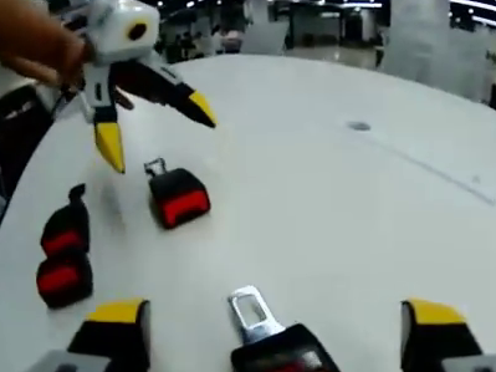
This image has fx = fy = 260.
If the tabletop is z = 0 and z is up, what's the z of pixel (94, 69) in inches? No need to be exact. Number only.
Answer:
6
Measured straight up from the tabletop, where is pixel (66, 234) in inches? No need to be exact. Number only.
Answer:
1
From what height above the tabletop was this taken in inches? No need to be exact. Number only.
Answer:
6
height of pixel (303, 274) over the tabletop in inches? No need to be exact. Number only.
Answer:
0
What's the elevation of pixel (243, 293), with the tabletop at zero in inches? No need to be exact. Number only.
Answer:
0
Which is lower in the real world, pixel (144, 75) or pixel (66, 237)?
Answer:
pixel (66, 237)
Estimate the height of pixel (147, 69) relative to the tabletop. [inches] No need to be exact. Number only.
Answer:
5
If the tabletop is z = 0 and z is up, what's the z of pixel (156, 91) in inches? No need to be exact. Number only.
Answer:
4
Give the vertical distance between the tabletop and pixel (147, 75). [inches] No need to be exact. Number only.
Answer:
5
